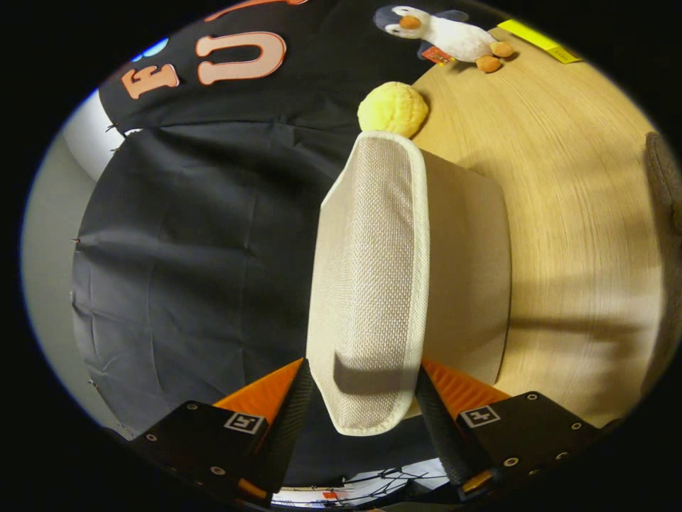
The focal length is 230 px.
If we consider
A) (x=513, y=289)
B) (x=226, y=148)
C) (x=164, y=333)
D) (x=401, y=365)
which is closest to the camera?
(x=401, y=365)

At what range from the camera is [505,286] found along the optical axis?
191 millimetres

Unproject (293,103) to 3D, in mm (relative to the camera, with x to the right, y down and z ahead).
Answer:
(-207, -704, 733)

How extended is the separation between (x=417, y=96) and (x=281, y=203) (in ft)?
2.06

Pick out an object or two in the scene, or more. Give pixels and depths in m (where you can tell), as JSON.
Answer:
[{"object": "wooden table", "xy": [572, 178]}, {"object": "penguin soft toy", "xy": [444, 33]}, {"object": "yellow strip", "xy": [537, 38]}, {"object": "yellow plush ball", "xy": [393, 109], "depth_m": 0.385}]

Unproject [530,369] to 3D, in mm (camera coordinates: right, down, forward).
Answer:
(187, 129, 147)

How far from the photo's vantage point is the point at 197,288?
28.14 inches

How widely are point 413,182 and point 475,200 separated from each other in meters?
0.10

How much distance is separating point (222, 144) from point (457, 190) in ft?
3.27

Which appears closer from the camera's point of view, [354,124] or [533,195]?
[533,195]

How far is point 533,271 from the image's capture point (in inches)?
6.80

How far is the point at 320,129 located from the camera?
2.778 ft

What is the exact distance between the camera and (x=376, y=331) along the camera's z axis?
0.12m

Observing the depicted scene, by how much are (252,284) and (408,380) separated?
2.441 ft

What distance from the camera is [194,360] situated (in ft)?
2.14

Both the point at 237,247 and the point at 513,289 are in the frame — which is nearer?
the point at 513,289

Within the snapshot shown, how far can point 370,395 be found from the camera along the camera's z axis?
0.11 m

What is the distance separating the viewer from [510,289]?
198 mm
